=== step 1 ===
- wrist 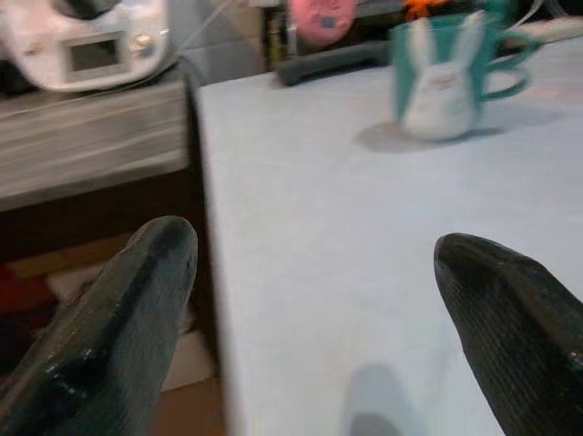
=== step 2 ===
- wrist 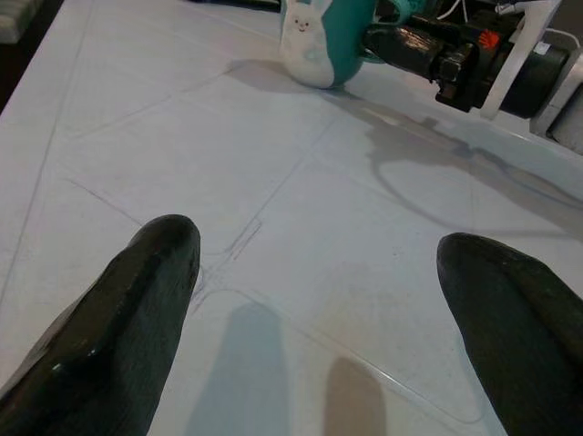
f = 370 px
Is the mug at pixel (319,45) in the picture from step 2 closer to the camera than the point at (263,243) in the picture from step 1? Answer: No.
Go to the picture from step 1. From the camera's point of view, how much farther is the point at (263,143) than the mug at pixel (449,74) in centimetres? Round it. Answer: 10
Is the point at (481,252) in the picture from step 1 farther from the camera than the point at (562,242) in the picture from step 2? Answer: No.
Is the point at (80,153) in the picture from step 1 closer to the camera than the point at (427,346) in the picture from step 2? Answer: No.
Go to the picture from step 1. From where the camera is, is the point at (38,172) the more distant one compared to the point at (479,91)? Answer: Yes.
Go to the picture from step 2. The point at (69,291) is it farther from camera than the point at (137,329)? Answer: Yes.
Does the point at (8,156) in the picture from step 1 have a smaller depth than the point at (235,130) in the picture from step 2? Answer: No.
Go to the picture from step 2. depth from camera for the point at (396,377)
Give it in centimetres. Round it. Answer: 13
